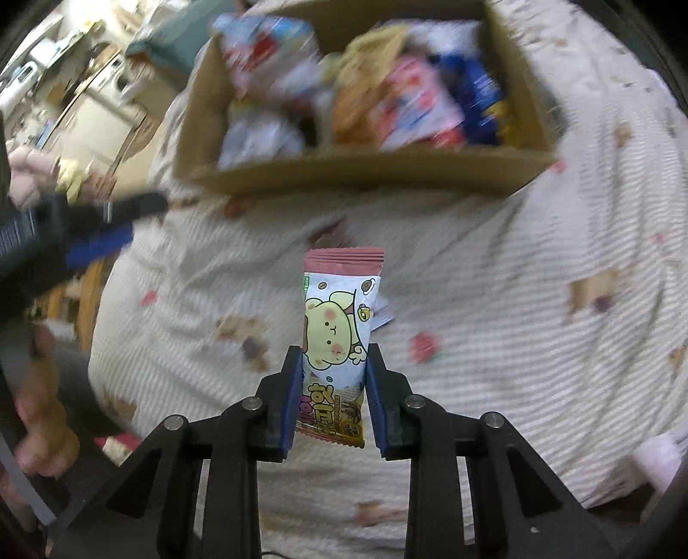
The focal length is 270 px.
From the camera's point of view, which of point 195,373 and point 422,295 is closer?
point 422,295

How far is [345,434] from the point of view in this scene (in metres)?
0.11

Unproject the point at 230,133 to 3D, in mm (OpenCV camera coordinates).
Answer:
(-103, -152, 219)

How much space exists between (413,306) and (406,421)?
0.412 feet

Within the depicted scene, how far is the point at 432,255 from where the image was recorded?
0.19m

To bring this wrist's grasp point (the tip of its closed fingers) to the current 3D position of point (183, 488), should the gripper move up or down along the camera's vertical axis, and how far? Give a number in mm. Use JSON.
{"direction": "down", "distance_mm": 18}

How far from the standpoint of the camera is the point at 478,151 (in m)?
0.14

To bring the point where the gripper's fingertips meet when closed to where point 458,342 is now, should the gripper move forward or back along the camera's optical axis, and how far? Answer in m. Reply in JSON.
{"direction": "forward", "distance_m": 0.043}

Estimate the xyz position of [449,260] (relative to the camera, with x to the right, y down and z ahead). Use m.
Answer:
(0.087, -0.019, 0.184)

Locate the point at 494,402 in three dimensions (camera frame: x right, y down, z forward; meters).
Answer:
(0.113, 0.082, 0.149)

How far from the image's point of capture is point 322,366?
0.355ft

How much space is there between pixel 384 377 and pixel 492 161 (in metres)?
0.16

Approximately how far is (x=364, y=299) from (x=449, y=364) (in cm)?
10.8

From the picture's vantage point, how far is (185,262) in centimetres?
26.2

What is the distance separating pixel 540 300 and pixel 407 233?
0.12 metres

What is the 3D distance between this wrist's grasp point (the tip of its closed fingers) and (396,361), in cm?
7.2

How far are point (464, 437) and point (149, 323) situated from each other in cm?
32.3

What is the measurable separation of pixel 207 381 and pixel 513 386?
0.25 m

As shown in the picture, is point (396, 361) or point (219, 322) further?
point (219, 322)

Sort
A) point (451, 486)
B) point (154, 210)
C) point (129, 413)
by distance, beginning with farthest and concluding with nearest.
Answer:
point (129, 413) > point (154, 210) > point (451, 486)

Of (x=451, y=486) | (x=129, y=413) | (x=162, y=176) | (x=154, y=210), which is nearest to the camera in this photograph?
(x=451, y=486)

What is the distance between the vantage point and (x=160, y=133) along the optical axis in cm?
144.9

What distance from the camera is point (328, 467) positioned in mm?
163

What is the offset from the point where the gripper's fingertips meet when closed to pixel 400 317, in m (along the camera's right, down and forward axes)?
(0.049, -0.014, 0.060)

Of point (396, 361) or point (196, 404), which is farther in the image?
point (196, 404)

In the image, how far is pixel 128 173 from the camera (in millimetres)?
1463

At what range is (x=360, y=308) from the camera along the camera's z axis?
0.10 meters
